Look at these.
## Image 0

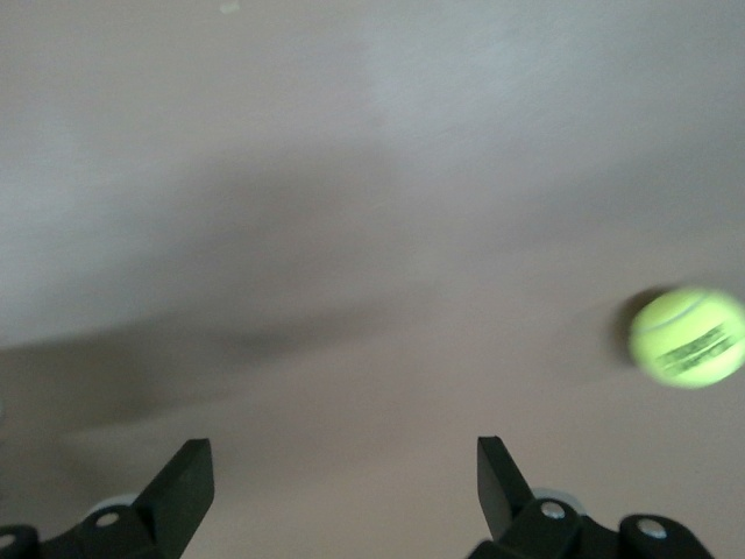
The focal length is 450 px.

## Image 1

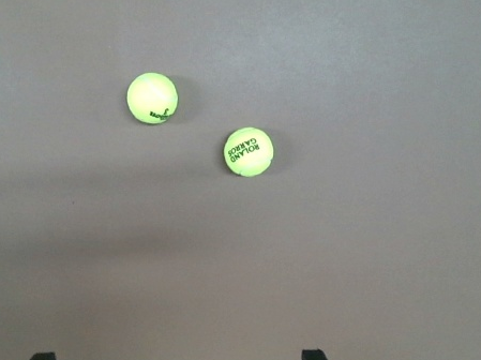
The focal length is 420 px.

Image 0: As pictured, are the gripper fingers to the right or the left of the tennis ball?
Left.
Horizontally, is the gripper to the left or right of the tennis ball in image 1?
Right.
